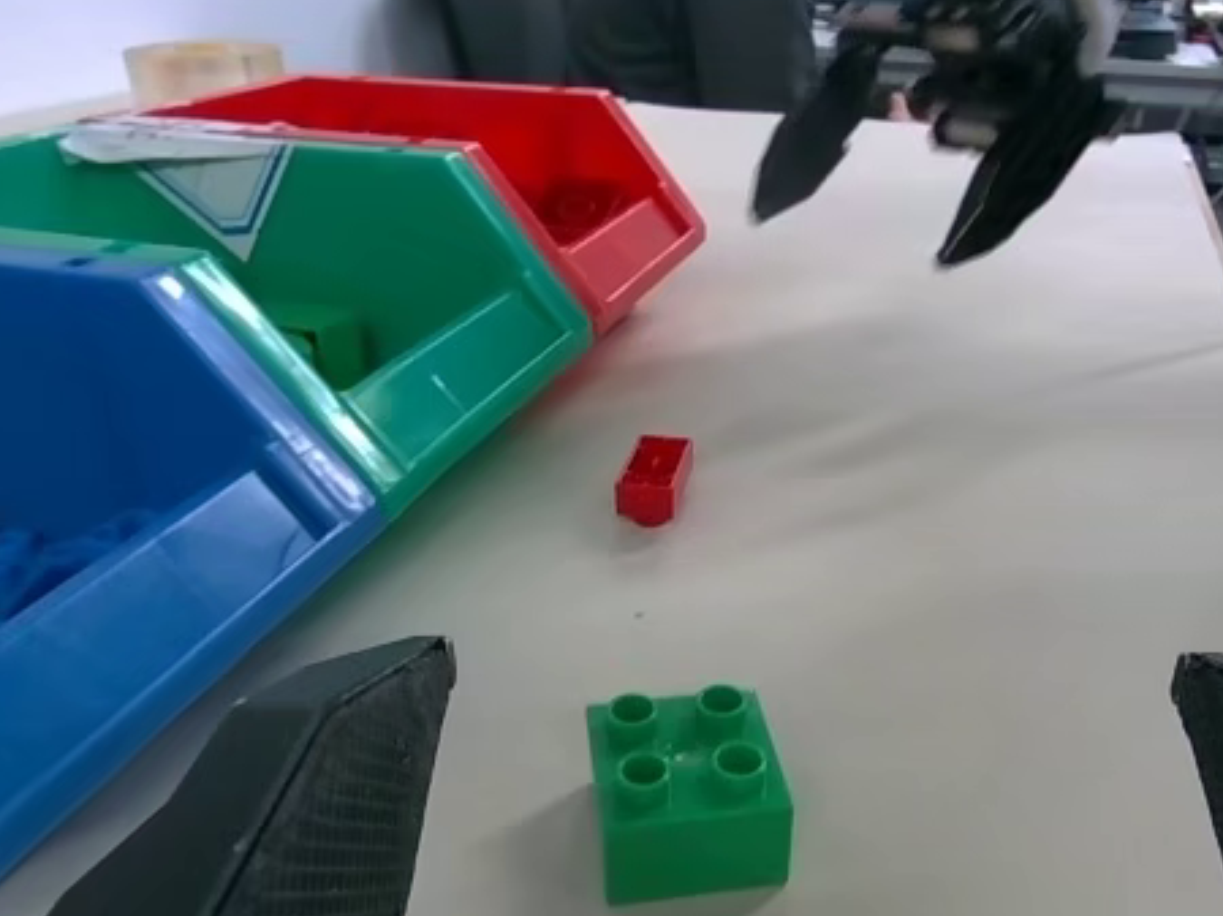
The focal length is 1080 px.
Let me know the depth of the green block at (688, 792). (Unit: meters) approx. 0.180 m
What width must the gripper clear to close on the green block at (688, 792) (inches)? approx. 1.2 in
